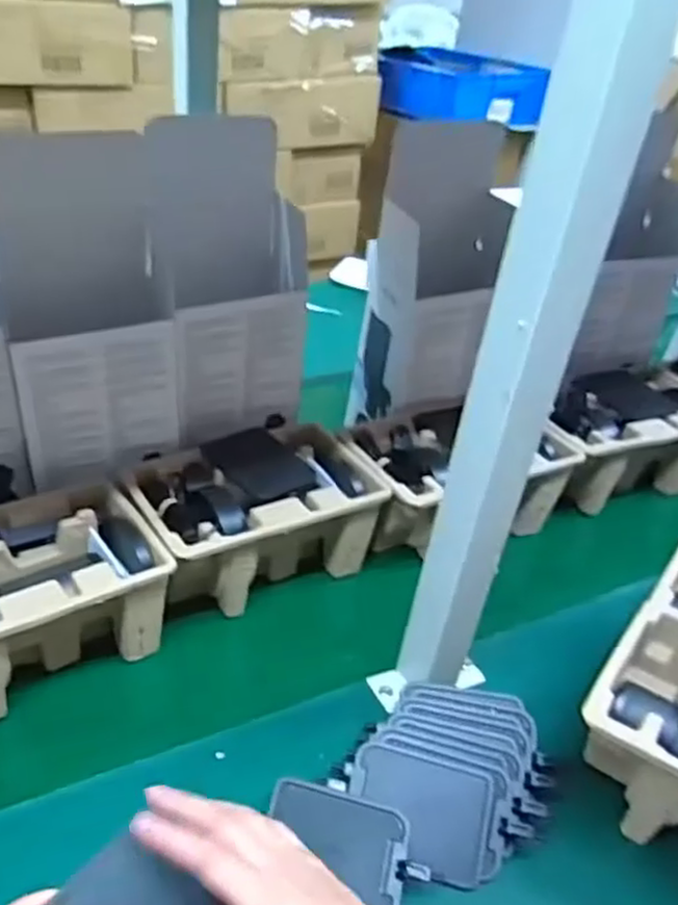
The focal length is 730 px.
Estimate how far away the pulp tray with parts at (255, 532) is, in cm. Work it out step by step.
Edge pixels: (171, 575), (387, 497)
Actual span ≈ 22.4 cm
Span in the image = √((387 - 171)² + (575 - 497)²) = 230 px
Distance = focal length × actual span / span in the image = 730 × 22.4 / 230 = 71.1 cm
